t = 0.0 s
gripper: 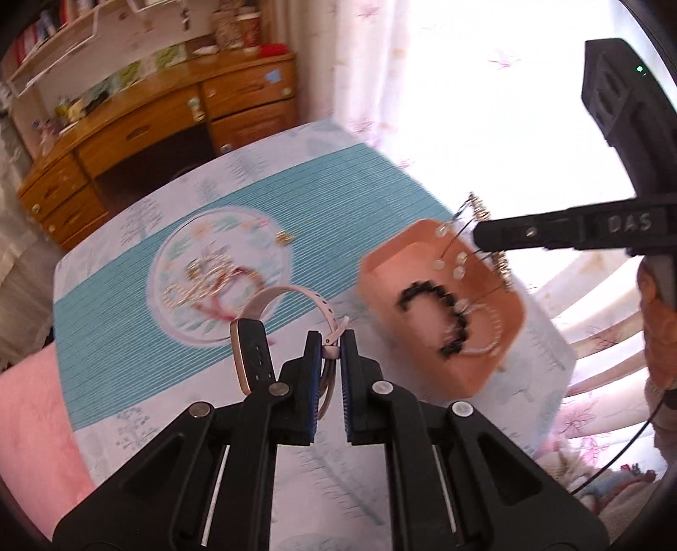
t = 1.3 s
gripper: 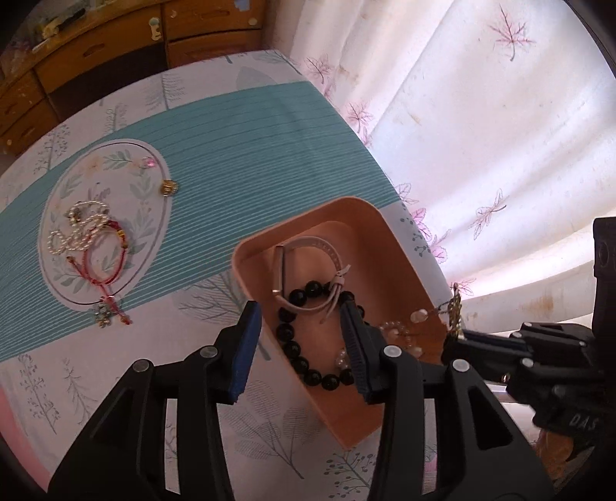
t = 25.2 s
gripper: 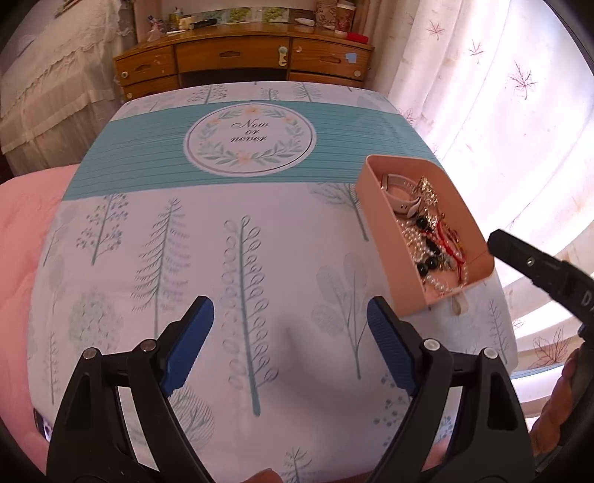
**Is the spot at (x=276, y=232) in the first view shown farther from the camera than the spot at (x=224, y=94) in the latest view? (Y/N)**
N.

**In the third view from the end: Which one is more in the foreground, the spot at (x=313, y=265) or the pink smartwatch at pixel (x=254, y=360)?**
pink smartwatch at pixel (x=254, y=360)

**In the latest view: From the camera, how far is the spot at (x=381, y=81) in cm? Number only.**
67

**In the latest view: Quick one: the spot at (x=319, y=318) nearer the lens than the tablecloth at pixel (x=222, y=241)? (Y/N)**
Y.

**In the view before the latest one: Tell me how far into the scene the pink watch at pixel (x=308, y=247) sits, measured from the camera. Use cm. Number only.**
21

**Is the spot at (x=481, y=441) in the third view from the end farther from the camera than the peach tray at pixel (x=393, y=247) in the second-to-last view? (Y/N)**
N.

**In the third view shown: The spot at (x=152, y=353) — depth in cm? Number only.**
6

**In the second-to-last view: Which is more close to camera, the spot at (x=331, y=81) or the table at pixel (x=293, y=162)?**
table at pixel (x=293, y=162)

